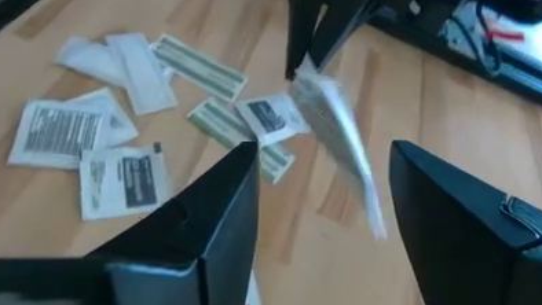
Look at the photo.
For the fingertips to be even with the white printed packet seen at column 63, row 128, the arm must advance 0.18 m.
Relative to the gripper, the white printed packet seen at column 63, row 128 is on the left.
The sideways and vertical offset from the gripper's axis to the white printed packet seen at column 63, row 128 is 0.17 m left and 0.08 m down.
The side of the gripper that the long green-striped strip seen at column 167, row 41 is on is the left.
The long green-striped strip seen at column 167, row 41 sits 0.41 m from the camera.
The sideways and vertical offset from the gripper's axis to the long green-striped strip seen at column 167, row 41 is 0.12 m left and 0.05 m down.
